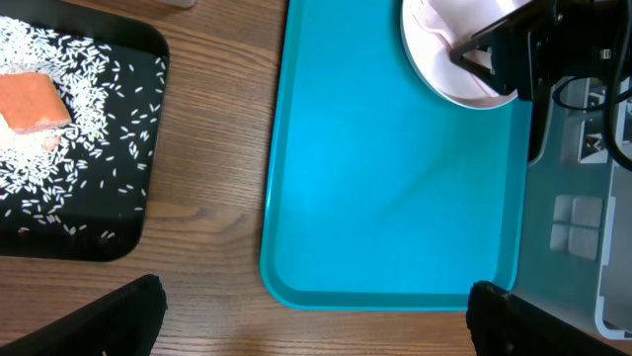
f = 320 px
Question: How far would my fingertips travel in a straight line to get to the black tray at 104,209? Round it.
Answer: 0.25 m, roughly.

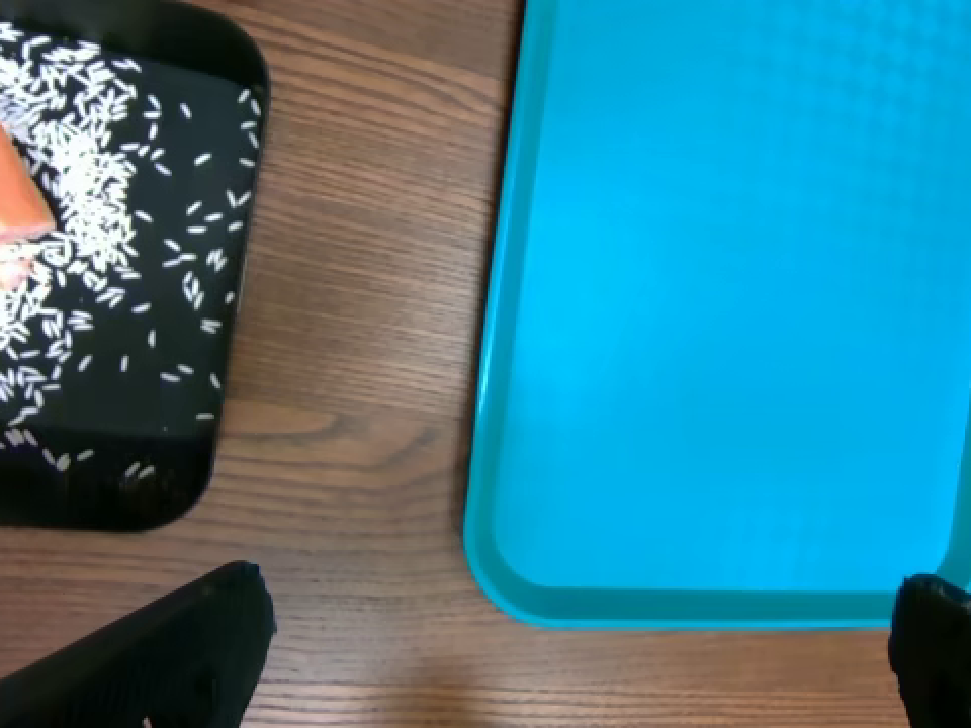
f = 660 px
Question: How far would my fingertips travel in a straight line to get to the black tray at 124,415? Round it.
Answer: 0.25 m, roughly.

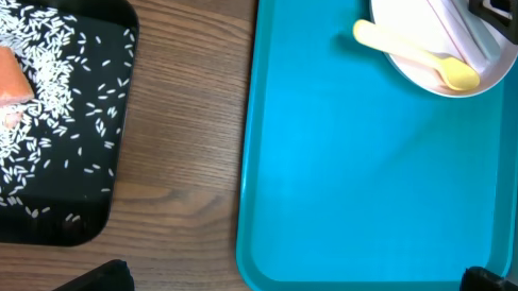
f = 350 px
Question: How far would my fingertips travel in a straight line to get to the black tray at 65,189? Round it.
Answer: 0.26 m, roughly.

